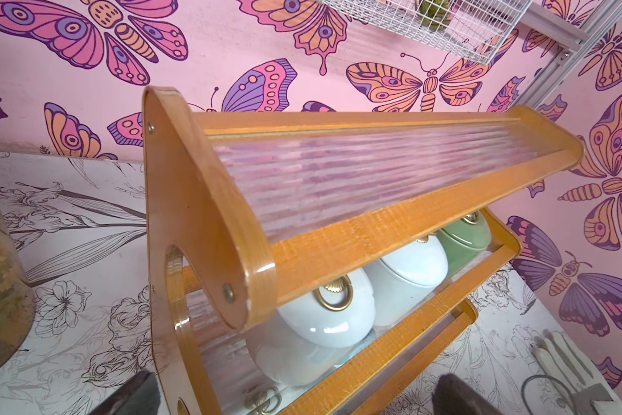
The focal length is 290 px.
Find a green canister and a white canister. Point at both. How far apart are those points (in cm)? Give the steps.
Green canister: pixel (465, 238), depth: about 27.5 cm
White canister: pixel (298, 344), depth: about 16.6 cm
Difference in the image plane: about 17.0 cm
Depth difference = 27.5 - 16.6 = 10.9 cm
Total distance = sqrt(difference in the image plane^2 + depth difference^2) = sqrt(17.0^2 + 10.9^2) = 20.2 cm
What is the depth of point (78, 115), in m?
0.44
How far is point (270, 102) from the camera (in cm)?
53.1
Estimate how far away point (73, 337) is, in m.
0.32
